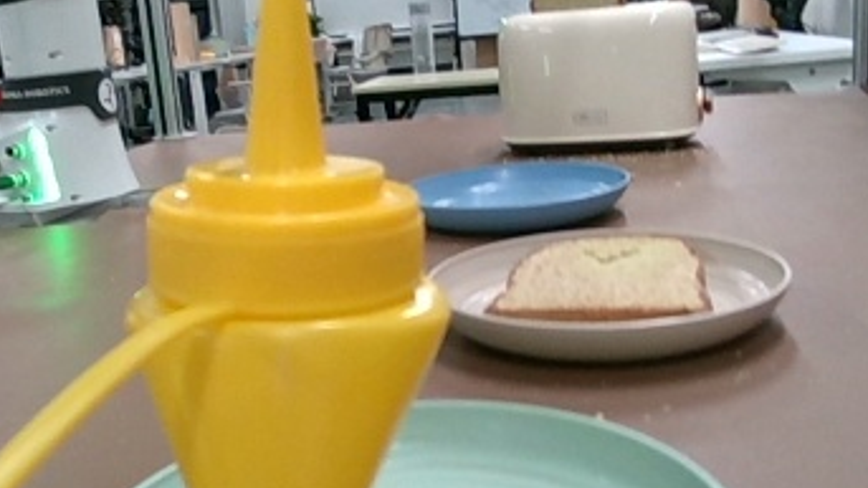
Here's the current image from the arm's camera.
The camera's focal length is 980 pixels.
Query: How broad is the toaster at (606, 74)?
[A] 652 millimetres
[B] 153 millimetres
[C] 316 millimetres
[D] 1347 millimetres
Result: [B] 153 millimetres
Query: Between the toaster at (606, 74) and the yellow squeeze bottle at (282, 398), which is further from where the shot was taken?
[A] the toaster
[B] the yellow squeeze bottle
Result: [A] the toaster
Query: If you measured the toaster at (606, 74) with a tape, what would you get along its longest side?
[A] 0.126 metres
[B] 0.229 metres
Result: [B] 0.229 metres
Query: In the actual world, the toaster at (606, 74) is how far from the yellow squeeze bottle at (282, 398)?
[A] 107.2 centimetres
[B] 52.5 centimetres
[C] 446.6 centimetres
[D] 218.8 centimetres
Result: [A] 107.2 centimetres
